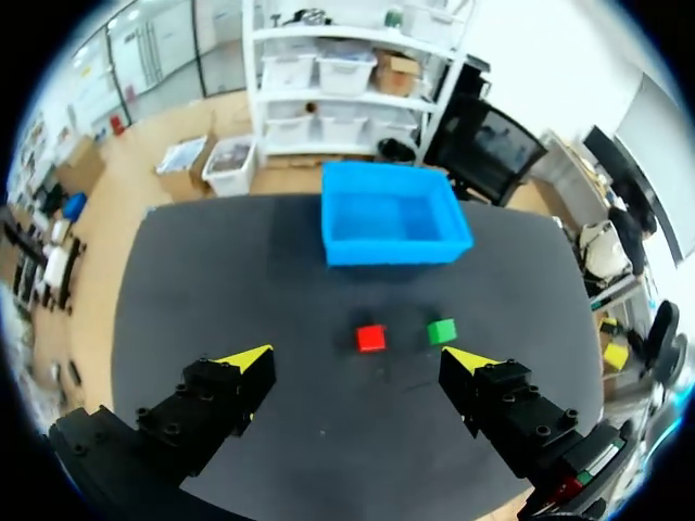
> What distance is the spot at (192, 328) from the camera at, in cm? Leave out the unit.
26.4
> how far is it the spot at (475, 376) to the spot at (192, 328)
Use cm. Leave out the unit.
34.8
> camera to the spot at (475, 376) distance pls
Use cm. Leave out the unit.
7.5
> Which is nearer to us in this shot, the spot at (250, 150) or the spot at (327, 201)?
spot at (327, 201)
